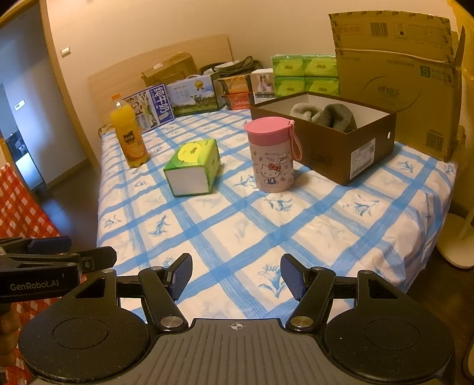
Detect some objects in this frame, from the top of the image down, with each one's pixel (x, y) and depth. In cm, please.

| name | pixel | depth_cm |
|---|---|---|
| small cardboard box | [182, 65] | 151.4 |
| small cardboard box | [324, 66] | 62.5 |
| small cardboard box | [262, 82] | 84.6 |
| small cardboard box | [240, 83] | 95.2 |
| small cardboard box | [327, 86] | 66.1 |
| small cardboard box | [195, 94] | 106.5 |
| orange box | [243, 100] | 100.5 |
| small cardboard box | [151, 106] | 105.2 |
| gray cloth | [338, 116] | 51.8 |
| orange juice bottle | [129, 135] | 67.6 |
| pink cup | [274, 144] | 39.9 |
| brown open box | [340, 157] | 39.8 |
| green milk box | [193, 169] | 46.8 |

